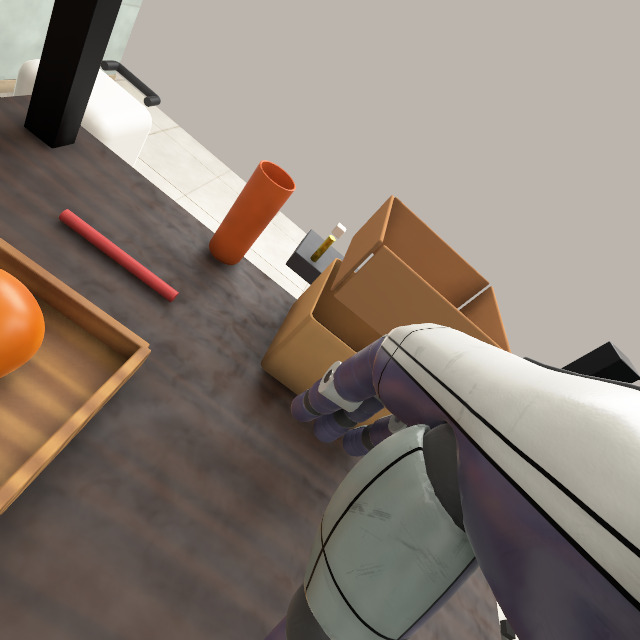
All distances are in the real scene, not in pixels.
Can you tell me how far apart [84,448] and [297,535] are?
23.0 cm

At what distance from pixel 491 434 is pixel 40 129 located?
680 mm

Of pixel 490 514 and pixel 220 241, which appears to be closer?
pixel 490 514

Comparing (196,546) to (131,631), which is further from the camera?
(196,546)

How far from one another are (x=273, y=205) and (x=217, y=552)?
1.392ft

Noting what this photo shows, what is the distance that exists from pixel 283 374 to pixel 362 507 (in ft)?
1.548

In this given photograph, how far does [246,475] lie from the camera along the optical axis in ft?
1.434

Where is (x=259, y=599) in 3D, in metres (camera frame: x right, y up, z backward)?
(-0.055, -0.255, -0.369)

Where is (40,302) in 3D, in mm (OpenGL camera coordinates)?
(-264, 16, -381)

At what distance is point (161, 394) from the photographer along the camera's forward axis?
1.418ft

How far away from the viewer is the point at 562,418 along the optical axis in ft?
0.201

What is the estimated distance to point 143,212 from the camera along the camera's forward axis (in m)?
0.591

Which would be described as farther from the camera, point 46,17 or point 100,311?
point 46,17

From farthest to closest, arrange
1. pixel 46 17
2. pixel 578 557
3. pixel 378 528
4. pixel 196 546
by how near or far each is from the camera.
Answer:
pixel 46 17
pixel 196 546
pixel 378 528
pixel 578 557

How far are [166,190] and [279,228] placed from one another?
2.378ft

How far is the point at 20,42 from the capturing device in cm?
164.9

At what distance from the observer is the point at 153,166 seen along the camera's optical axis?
2.100 m

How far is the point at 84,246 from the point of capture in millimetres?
487

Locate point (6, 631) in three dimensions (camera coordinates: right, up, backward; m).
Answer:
(-0.203, -0.202, -0.262)

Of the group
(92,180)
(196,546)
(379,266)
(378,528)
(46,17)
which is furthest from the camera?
(46,17)

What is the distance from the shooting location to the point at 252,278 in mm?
659

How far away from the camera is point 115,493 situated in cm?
34.9

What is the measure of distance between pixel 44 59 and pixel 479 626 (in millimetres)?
886
